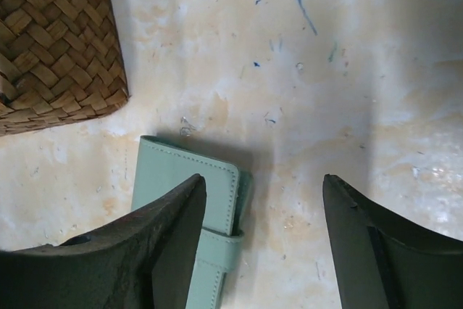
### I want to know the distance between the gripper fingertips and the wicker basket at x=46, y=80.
120mm, roughly.

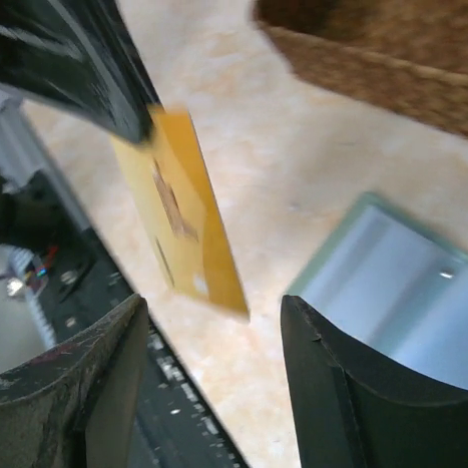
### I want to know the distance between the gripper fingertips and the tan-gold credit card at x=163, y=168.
52mm, roughly.

